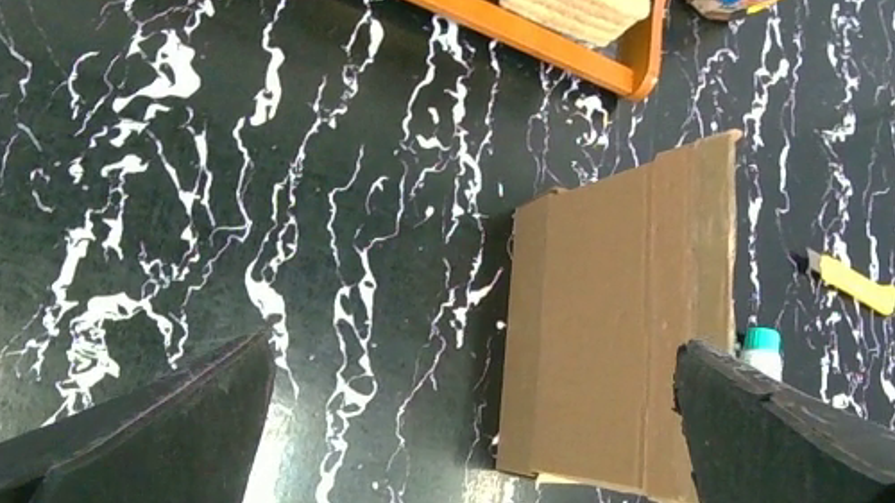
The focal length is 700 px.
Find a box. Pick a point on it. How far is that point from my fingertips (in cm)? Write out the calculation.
Where the fingertips would meet: pixel (469, 349), depth ≈ 14.9 cm
Box: pixel (625, 256), depth ≈ 38.7 cm
Forward = object depth - fingertip depth = 38.7 - 14.9 = 23.8 cm
Right of the fingertips ≈ 8.3 cm
Down from the fingertips ≈ -2.0 cm
Distance = √(forward² + right² + down²) = √(23.8² + 8.3² + (-2.0)²) = 25.3 cm
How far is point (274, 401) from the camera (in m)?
0.396
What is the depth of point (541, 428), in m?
0.423
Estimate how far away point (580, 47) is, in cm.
51.8
